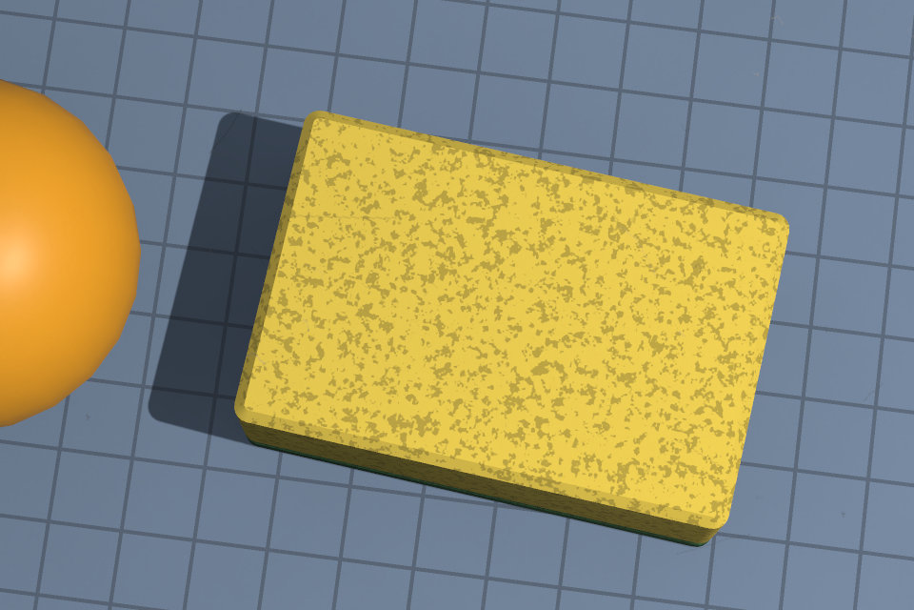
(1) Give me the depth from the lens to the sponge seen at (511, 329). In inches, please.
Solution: 21
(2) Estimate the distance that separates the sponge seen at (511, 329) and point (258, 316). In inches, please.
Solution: 2
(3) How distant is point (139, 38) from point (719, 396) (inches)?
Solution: 6
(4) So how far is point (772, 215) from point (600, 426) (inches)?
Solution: 2
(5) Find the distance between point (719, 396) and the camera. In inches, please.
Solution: 21
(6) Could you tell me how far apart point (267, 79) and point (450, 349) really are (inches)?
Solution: 3
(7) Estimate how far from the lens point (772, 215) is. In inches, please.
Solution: 21
